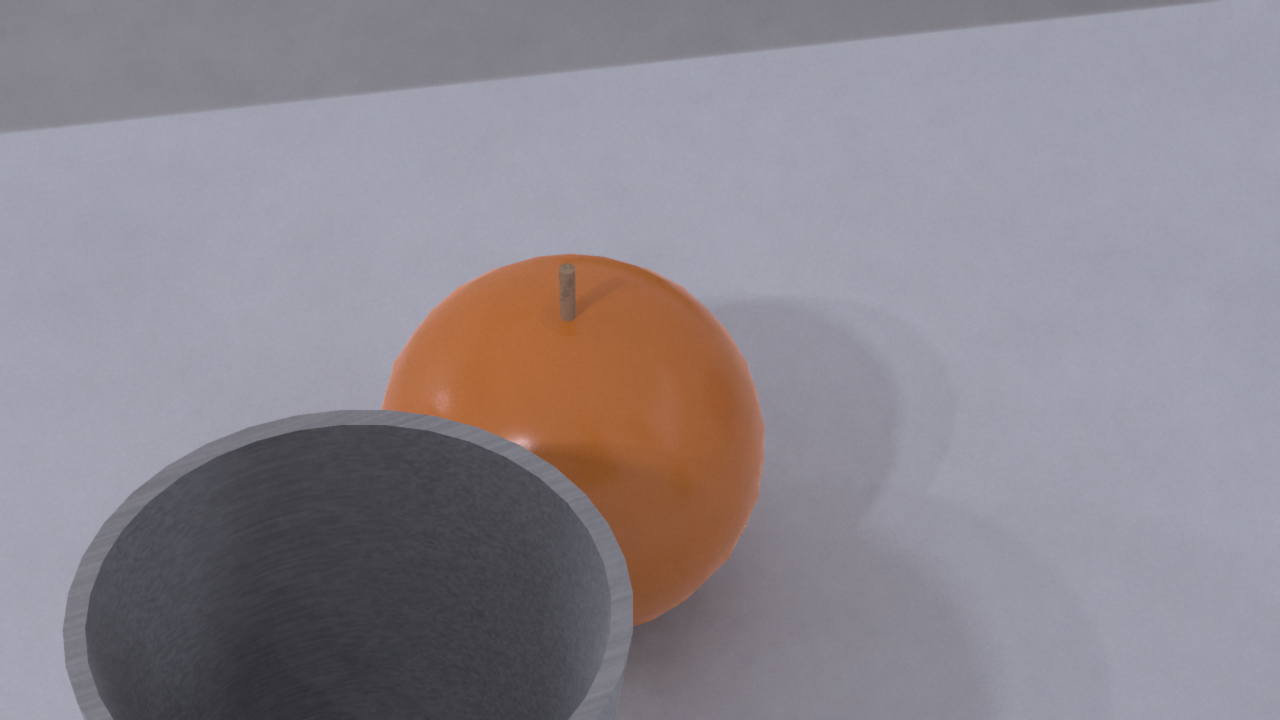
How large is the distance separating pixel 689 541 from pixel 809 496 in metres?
0.06

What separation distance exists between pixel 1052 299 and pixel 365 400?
12.4 cm

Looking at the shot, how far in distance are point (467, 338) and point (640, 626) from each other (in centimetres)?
6.2

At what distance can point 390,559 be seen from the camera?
1.797ft

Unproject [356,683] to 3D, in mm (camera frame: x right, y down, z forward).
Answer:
(-42, 48, 562)

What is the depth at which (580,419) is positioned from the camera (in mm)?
579

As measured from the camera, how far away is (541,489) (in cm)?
52.6

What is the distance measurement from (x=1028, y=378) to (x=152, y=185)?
0.17m

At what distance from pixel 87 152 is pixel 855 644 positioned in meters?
0.18

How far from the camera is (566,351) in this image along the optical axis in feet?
1.91

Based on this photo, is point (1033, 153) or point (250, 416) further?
point (1033, 153)

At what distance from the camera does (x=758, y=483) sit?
0.60 metres

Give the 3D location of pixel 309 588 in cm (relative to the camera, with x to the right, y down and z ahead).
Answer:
(-4.8, 3.3, 54.9)

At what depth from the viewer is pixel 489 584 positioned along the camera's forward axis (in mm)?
544

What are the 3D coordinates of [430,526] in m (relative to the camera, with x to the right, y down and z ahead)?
(-0.030, 0.024, 0.543)

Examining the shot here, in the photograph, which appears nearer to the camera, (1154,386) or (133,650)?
(133,650)

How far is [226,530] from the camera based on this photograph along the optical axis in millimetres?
537

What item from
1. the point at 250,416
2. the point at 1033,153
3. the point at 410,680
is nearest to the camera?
the point at 410,680

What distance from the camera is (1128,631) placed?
0.62 meters

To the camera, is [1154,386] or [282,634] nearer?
[282,634]

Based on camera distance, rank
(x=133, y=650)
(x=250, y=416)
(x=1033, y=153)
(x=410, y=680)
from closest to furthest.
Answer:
(x=133, y=650)
(x=410, y=680)
(x=250, y=416)
(x=1033, y=153)

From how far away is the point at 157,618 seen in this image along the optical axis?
532 millimetres

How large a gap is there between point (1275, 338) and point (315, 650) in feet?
0.66
